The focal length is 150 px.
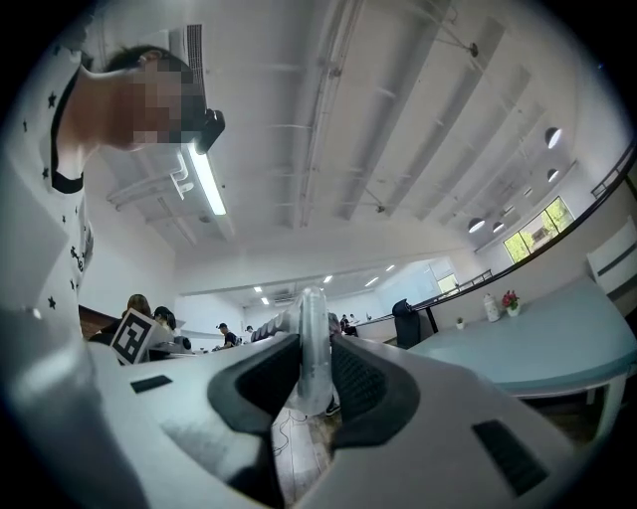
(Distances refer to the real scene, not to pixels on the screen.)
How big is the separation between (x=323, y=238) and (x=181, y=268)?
3.07 metres

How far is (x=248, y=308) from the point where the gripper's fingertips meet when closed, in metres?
5.75

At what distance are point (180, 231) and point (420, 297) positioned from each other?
23.638 ft

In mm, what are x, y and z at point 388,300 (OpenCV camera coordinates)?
(2813, 1636, 5538)

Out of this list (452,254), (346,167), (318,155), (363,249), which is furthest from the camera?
(452,254)

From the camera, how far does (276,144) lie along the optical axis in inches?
69.10

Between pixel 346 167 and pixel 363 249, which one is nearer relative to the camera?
pixel 346 167

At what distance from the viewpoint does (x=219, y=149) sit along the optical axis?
4.946ft

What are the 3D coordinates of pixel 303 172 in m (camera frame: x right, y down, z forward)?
(-0.235, -1.370, 2.142)

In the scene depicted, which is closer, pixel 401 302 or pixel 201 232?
pixel 401 302

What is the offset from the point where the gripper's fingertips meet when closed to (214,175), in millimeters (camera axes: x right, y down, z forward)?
(-1170, -1014, 1264)

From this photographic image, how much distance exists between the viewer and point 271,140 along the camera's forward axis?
1.68 m

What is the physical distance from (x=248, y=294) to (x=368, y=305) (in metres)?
4.47

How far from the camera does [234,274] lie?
2573 mm

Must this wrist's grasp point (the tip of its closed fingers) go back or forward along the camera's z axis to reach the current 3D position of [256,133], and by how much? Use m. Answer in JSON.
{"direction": "forward", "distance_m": 1.415}

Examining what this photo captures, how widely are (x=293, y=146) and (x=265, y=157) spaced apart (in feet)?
1.43

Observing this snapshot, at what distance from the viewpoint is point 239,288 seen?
257.6 cm

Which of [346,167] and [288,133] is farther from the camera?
[346,167]

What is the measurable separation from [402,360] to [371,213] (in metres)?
4.10

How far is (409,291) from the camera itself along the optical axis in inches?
208.82

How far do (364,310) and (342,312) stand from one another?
2.846 feet

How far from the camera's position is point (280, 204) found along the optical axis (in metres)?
2.58

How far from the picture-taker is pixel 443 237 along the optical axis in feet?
13.87

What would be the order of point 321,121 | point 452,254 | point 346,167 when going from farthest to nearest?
point 452,254 → point 346,167 → point 321,121

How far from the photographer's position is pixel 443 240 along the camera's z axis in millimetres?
4162

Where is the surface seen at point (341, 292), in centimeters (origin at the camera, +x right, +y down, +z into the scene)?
(89.2, 124.1, 549.5)

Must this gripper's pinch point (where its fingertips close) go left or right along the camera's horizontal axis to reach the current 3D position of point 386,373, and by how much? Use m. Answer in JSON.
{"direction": "right", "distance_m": 0.037}
